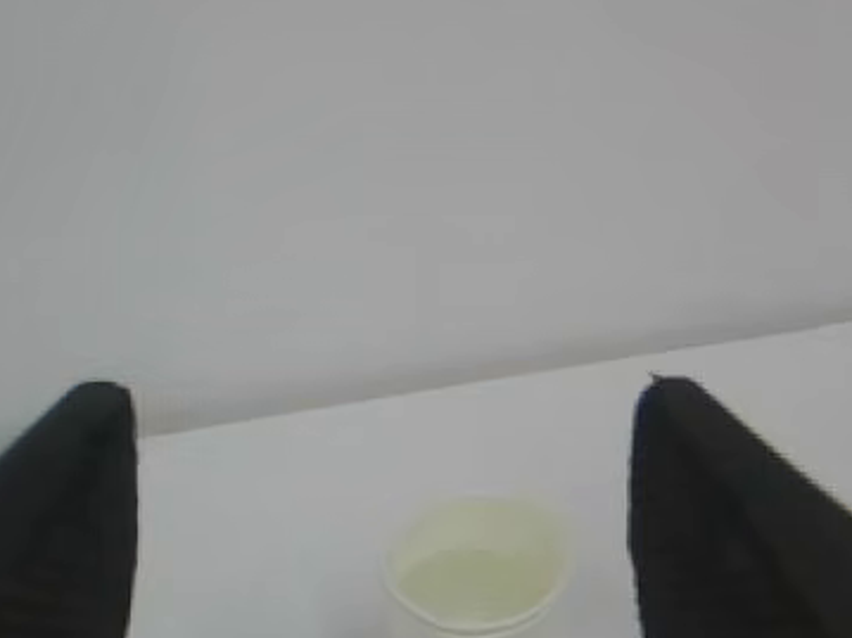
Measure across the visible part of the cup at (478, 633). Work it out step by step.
Actual size ≈ 5.7 cm
Edge pixels: (392, 633), (544, 633)
Size in pixels = 544 − 392 = 152 px
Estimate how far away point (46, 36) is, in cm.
59.4
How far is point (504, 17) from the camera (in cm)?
65.0
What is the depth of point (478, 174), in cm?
68.8
